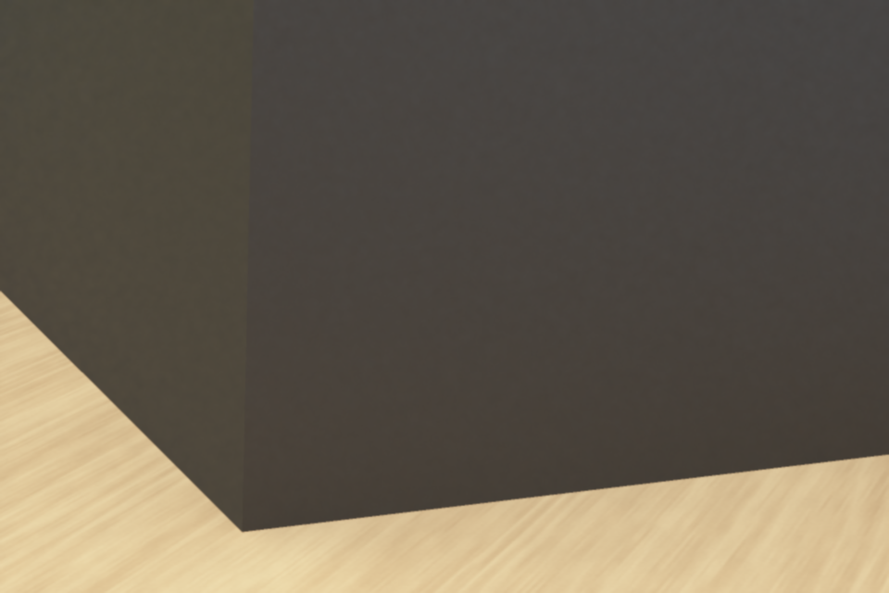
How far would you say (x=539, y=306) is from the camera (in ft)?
1.214

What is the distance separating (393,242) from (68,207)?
4.53 inches

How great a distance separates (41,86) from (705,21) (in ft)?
0.531

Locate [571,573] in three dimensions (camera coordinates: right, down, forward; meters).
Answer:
(0.021, 0.046, 0.344)

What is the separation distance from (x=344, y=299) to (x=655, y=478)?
0.247ft

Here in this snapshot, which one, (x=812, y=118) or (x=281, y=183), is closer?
(x=281, y=183)

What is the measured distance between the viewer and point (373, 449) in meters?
0.363

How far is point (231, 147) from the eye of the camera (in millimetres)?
347

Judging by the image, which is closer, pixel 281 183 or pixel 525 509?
pixel 281 183

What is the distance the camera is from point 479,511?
14.59 inches

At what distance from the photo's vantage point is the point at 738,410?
1.294 feet

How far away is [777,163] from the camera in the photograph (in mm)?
385

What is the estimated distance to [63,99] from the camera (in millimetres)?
443

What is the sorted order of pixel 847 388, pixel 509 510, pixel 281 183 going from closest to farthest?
pixel 281 183 < pixel 509 510 < pixel 847 388

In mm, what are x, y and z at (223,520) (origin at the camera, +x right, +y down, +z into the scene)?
(-38, 39, 361)

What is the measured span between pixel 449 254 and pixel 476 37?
0.124 feet

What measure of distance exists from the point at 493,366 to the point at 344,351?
0.029m

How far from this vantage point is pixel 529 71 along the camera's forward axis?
35.8cm

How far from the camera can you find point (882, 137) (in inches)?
15.49

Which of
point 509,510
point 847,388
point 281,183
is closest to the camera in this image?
point 281,183

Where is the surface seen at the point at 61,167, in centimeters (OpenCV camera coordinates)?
(-8.2, -2.8, 44.8)

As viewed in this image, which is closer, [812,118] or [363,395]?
[363,395]

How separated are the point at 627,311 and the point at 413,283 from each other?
44 millimetres
